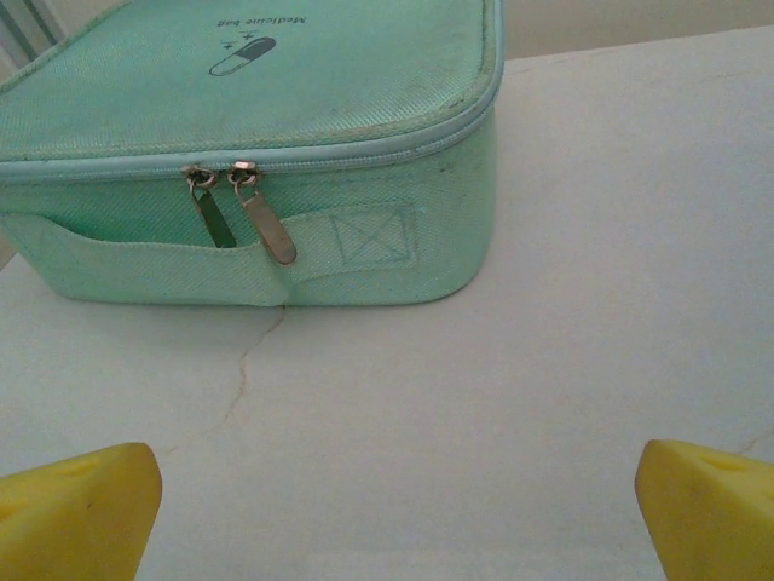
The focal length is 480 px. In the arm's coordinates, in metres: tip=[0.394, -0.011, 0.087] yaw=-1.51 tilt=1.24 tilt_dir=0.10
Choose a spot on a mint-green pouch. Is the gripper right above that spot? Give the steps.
Mint-green pouch: pixel (206, 151)
Where the gripper would land: (426, 573)
Offset right in the image: about -0.063 m
Offset up in the image: about 0.112 m
Image right, in the arm's axes = (cos(yaw), sin(yaw)) = (cos(-1.51), sin(-1.51)) = (0.061, -0.998)
Image up, in the arm's axes = (-sin(yaw), cos(yaw)) = (0.998, 0.061)
Move = offset right * image right + offset up * image up = -0.063 * (0.061, -0.998) + 0.112 * (0.998, 0.061) = (0.108, 0.070) m
Target = tip + move = (0.394, -0.011) + (0.108, 0.070) = (0.502, 0.059) m
Distance to move = sqrt(0.108^2 + 0.070^2) = 0.129 m
Lined up (within 0.02 m)? 0.129 >= 0.02, so no
